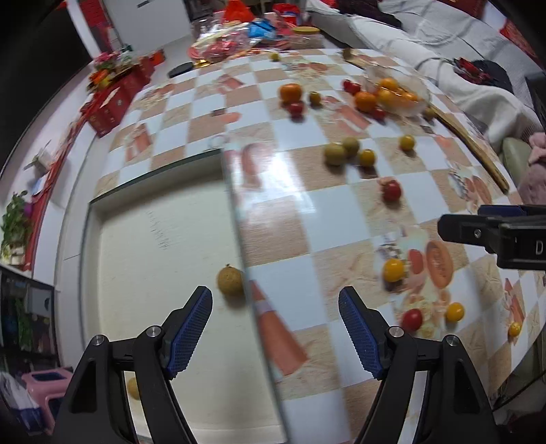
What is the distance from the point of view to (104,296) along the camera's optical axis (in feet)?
0.622

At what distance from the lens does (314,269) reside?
0.625 feet

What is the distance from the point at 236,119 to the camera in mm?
284

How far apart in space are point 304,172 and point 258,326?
16.9 cm

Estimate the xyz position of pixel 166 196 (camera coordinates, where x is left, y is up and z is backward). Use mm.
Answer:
(135, 46, -233)

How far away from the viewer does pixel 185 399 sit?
145 mm

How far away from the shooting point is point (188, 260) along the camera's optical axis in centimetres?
19.9

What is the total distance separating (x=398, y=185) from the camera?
0.196 meters

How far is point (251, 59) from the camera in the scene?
0.383 meters

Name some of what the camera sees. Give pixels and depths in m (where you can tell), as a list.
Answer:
- brown round fruit (231, 281): 0.168 m
- wooden stick (471, 143)
- clear glass bowl (415, 80)

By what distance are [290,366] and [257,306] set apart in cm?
6.4

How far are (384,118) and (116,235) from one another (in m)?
0.415

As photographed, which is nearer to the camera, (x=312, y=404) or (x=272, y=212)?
(x=312, y=404)

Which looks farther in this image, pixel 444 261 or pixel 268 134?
pixel 268 134

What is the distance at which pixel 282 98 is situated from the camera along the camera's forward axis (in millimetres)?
274

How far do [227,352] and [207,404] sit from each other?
0.063 meters

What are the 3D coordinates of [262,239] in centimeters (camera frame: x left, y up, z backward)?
(1.3, -0.6, -20.7)
